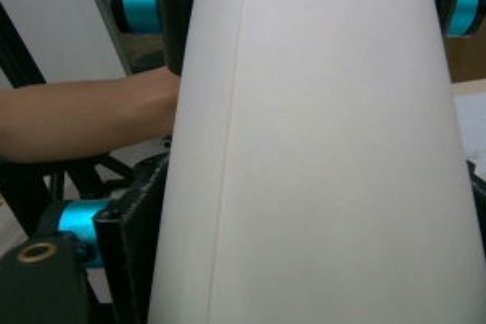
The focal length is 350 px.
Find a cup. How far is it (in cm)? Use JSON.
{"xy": [325, 200], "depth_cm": 6.4}
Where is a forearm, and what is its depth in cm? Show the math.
Location: (52, 113)
Opposite edges: (54, 84), (56, 160)
Span in pixels = sqrt((56 - 54)**2 + (160 - 84)**2) = 76 px
Actual span ~ 7.8 cm
Distance from the camera = focal length * actual span / span in pixels = 350 * 7.8 / 76 = 35.9 cm
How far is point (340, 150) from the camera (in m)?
0.066
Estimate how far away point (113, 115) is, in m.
0.340
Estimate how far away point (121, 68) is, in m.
2.635
